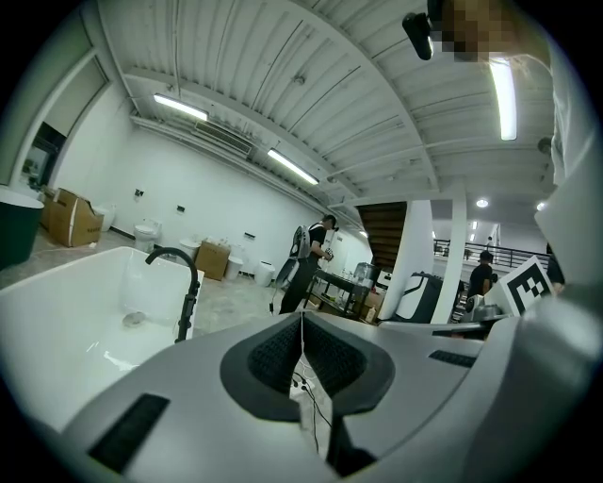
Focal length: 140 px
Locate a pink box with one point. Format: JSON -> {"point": null}
What's nearer the camera in this picture, the tap or the point at (429, 204)? Format: JSON -> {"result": "tap"}
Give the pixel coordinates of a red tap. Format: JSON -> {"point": null}
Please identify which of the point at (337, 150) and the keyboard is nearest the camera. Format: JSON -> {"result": null}
